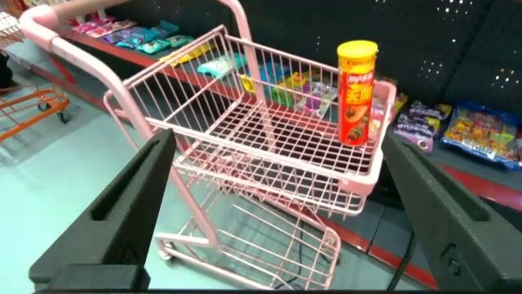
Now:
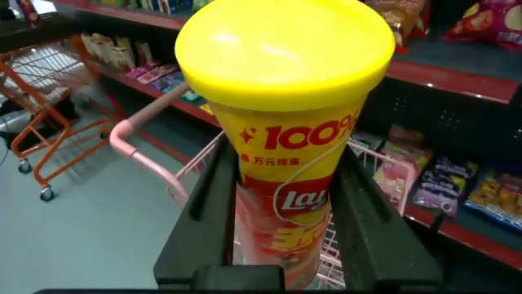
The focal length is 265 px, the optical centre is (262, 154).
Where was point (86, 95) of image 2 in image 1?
[26, 62]
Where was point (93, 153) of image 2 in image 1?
[35, 124]
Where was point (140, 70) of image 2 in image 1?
[90, 25]
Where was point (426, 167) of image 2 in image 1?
[401, 111]
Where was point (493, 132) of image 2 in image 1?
[466, 72]
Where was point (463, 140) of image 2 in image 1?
[437, 83]
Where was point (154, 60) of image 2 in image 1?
[108, 16]
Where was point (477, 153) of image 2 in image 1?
[449, 97]
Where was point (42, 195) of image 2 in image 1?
out of view
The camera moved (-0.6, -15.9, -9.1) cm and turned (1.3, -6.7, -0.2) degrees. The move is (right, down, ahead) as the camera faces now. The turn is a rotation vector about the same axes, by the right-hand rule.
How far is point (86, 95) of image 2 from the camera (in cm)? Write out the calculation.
In image 1: (26, 62)
Lens distortion: small
Corrected for the turn = (26, 62) rotated by (-1.3, 6.7, 0.2) degrees = (78, 76)
Disparity in y = 76 - 95 = -19 px
Pixels from centre = 76 - 154 = -78 px
Depth = (focal length * move down - pixels from centre * move ahead) / disparity = (265 * (-15.9) - (-78) * (-9.1)) / (-19) = (-4213.5 - 709.8) / (-19) = -4923.3 / (-19) = 259.1 cm
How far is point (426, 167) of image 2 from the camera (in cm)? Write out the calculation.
In image 1: (401, 111)
Lens distortion: small
Corrected for the turn = (401, 111) rotated by (-1.3, 6.7, 0.2) degrees = (443, 115)
Disparity in y = 115 - 167 = -52 px
Pixels from centre = 115 - 154 = -39 px
Depth = (focal length * move down - pixels from centre * move ahead) / disparity = (265 * (-15.9) - (-39) * (-9.1)) / (-52) = (-4213.5 - 354.9) / (-52) = -4568.4 / (-52) = 87.9 cm
